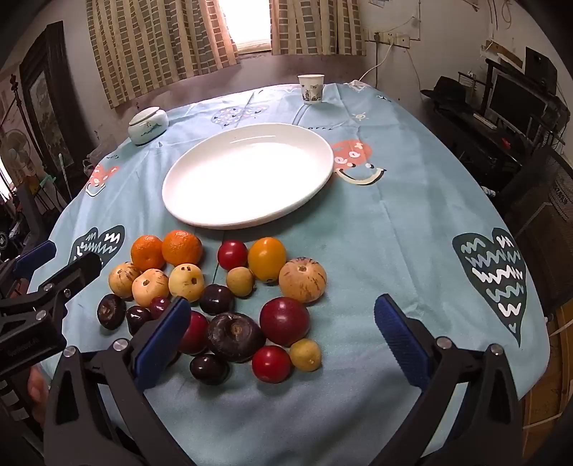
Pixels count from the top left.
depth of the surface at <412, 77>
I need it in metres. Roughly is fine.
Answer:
Approx. 0.88 m.
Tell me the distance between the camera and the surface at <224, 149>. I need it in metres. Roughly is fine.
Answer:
Approx. 0.37 m.
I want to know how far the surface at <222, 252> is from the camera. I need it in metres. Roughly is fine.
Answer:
Approx. 0.22 m.
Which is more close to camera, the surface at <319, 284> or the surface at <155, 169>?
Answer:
The surface at <319, 284>.
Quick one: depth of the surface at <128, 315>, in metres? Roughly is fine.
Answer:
Approx. 0.17 m.
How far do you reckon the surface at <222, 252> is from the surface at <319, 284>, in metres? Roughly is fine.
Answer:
Approx. 0.10 m.
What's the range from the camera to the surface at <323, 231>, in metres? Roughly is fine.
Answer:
Approx. 0.25 m.
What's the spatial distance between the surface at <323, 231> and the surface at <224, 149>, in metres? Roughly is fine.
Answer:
Approx. 0.25 m.
